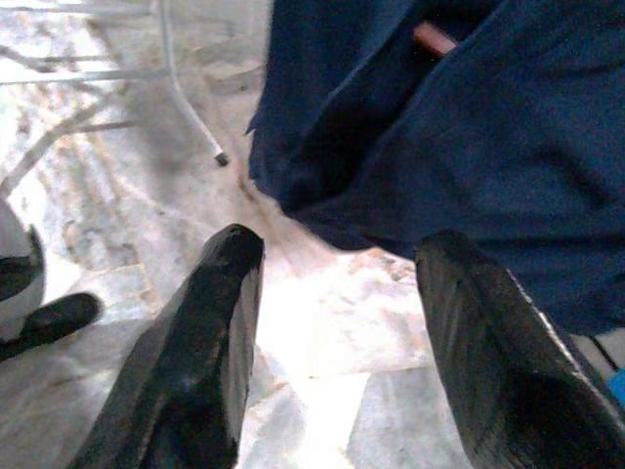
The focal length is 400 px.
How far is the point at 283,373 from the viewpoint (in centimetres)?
82.7

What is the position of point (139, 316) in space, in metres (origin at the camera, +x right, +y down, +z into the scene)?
(-0.341, 0.171, 0.781)

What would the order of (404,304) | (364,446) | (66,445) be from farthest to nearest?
(404,304) > (364,446) > (66,445)

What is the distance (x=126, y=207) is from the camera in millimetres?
872

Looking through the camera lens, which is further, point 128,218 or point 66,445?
point 128,218

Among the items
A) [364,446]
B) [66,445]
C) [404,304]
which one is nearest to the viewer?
[66,445]

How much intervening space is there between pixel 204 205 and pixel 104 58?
49.4 centimetres

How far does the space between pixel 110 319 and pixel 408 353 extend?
0.653 meters

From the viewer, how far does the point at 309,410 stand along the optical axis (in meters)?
0.813

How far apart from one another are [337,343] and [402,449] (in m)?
0.257

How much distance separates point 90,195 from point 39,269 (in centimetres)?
42.5

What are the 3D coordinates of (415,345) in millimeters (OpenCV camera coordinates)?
(250, 280, 956)

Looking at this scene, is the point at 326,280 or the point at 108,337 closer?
the point at 108,337

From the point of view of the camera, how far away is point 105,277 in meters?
0.795

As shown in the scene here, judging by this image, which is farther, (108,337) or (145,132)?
(145,132)

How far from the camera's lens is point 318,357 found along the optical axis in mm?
866

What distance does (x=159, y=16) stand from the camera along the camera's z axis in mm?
841

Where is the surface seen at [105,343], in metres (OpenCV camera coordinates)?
(-0.386, 0.214, 0.742)

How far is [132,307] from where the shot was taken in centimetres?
78.4

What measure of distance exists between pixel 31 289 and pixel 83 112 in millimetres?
613

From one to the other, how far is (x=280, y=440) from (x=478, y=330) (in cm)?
81.6

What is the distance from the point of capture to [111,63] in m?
1.034

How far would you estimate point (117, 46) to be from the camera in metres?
1.066
